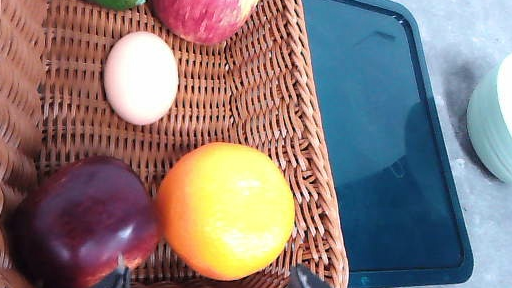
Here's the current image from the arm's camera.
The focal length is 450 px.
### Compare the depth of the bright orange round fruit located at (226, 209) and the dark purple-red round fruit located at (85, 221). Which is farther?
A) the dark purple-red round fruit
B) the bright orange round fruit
B)

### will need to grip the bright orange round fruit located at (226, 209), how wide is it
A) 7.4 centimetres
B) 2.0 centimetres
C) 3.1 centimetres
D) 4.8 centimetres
A)

